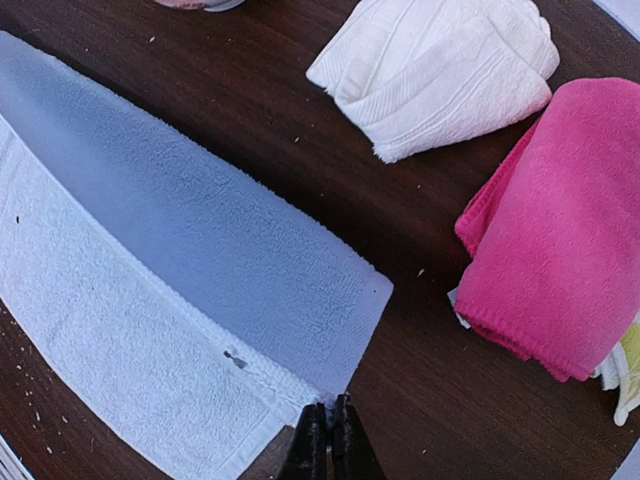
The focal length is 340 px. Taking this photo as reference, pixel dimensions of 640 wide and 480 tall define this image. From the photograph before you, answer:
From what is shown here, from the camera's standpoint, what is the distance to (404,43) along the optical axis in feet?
0.513

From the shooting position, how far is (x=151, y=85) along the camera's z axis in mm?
211

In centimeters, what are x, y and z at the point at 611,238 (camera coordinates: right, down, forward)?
(12.3, 0.0, 10.9)

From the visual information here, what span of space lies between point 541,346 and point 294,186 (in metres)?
0.152

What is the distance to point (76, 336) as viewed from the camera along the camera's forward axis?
19.6 cm

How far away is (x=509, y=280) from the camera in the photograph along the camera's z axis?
123 mm

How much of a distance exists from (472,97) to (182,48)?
0.205 meters

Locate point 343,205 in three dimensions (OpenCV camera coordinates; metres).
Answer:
(0.011, -0.019, 0.192)

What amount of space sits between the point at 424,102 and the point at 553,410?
20.8 cm

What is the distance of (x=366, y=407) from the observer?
18.0 cm

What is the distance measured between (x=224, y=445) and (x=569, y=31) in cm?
40.4

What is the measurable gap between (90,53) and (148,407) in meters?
0.297

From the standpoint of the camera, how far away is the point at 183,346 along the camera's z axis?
0.621 feet

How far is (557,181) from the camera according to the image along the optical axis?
0.129m

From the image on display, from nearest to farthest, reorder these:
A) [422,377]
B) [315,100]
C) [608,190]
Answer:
1. [608,190]
2. [422,377]
3. [315,100]

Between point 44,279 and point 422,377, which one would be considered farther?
point 44,279

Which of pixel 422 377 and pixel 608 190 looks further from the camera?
pixel 422 377

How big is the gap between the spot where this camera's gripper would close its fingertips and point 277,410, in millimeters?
106

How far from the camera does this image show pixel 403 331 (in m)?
0.183

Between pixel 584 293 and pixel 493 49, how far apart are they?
0.447 ft

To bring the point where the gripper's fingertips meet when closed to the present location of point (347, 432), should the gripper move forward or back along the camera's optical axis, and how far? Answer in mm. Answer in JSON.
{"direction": "back", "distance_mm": 19}

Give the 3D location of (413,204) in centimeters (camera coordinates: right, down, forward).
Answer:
(5.1, -1.9, 18.9)

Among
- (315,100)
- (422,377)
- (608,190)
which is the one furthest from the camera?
(315,100)

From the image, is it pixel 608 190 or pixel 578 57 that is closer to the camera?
pixel 608 190

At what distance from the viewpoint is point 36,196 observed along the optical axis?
208mm

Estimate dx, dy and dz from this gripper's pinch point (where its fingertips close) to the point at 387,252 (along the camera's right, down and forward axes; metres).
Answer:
(0.033, -0.047, 0.096)

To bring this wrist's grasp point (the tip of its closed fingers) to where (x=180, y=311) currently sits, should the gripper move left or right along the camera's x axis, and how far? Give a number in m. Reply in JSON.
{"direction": "left", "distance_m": 0.090}
